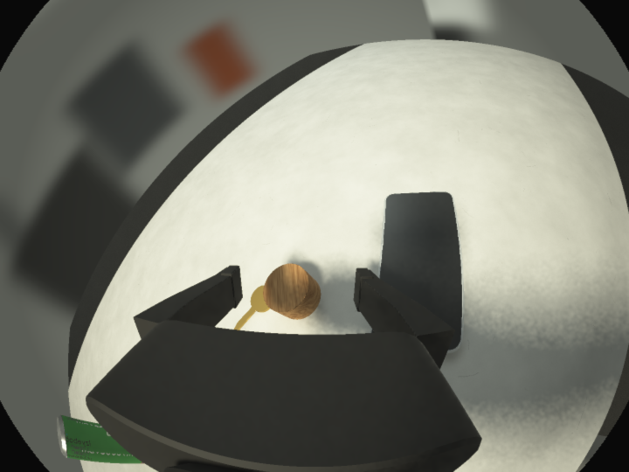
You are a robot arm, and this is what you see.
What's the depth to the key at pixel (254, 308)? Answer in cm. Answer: Approx. 20.0 centimetres.
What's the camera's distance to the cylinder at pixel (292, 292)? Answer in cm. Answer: Approx. 16.7 centimetres.
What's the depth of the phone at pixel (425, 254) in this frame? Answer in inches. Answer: Approx. 6.2 inches.
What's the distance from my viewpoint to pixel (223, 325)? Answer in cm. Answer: Approx. 20.6 centimetres.
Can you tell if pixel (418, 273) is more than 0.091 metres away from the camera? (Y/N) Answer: Y.
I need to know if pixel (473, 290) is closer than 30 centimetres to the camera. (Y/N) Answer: Y.
